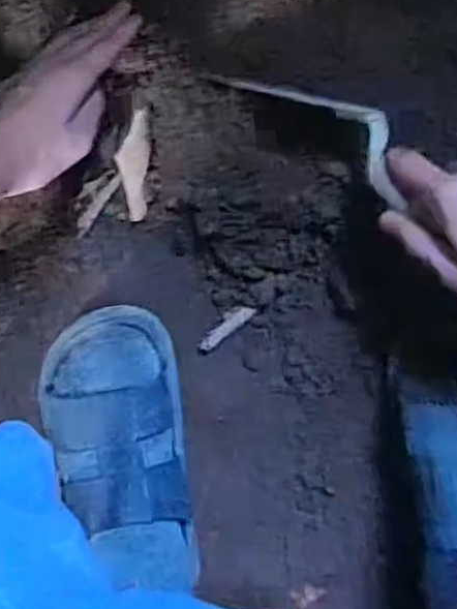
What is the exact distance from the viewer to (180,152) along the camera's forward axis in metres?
0.561

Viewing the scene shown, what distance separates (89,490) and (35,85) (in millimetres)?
303

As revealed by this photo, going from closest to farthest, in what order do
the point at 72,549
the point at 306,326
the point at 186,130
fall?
the point at 72,549 < the point at 186,130 < the point at 306,326

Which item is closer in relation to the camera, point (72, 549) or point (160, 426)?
point (72, 549)

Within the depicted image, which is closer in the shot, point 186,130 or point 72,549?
point 72,549

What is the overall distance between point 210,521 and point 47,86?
440mm

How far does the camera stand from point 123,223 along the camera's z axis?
1.942 ft

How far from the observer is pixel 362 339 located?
0.634 m

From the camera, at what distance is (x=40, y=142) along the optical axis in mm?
445

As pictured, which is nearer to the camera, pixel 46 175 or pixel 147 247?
pixel 46 175

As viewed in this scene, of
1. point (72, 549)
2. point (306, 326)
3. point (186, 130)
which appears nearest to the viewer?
point (72, 549)

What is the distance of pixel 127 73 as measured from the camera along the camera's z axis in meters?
0.548

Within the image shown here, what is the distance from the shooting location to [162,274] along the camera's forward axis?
61.8 cm

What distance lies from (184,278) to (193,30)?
0.655 feet

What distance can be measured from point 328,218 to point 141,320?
6.25 inches

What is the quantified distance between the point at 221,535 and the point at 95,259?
0.288 m

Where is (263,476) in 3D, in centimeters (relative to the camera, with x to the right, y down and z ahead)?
(2.7, 14.5, 70.9)

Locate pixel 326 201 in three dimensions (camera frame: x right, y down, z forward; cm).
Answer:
(7.1, -7.7, 56.4)

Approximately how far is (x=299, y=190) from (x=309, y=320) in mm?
122

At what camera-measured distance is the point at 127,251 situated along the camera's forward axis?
0.599 m

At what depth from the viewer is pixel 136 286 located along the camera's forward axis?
614 millimetres

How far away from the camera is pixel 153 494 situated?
0.583m

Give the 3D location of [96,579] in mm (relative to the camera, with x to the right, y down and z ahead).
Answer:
(-76, 151, 454)
